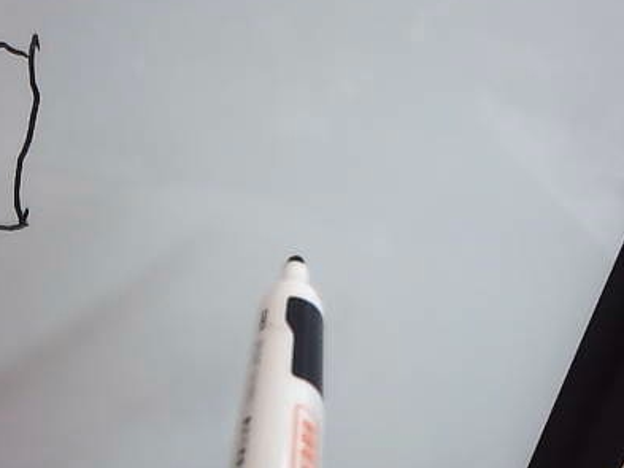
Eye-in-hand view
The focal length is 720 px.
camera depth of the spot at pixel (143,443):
365mm
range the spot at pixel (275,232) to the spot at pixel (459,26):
116mm
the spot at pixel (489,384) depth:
337mm
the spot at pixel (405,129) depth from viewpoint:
301mm
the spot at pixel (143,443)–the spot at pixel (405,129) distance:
204mm
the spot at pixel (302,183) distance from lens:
312mm
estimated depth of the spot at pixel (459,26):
286mm
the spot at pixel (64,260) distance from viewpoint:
337mm
